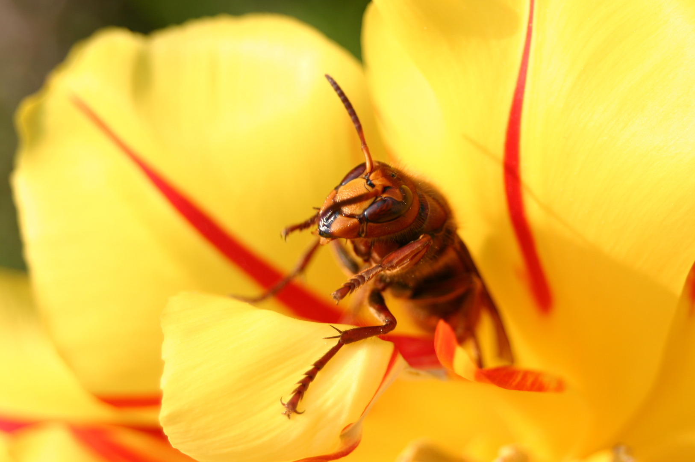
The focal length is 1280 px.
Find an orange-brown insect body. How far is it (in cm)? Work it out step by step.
Location: (396, 256)
Edges: (327, 75), (479, 365)
Size in the image = sqrt((479 - 327)^2 + (365 - 75)^2) = 327 px
True size: about 2.4 cm
Depth = focal length * true size / size in the image = 1280 * 2.4 / 327 = 9.4 cm
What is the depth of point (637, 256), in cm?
8.9
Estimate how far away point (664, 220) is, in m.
0.09
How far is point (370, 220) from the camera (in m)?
0.09
